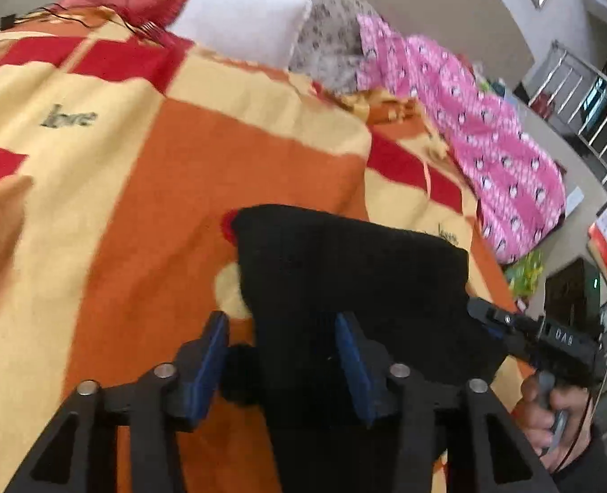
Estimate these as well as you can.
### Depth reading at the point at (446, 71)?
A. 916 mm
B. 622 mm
A

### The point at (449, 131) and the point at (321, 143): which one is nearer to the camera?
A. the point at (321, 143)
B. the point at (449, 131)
A

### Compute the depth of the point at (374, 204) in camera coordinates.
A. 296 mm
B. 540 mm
A

